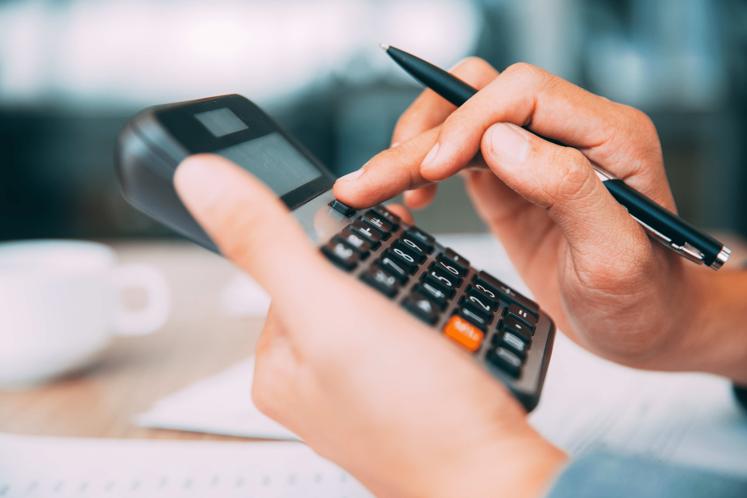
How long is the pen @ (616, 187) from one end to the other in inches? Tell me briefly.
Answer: Roughly 5.8 inches at its longest.
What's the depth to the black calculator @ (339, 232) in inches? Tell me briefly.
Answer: Estimated at 8.8 inches.
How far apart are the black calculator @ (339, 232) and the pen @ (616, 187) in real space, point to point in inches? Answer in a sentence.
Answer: The distance is about 4.3 inches.
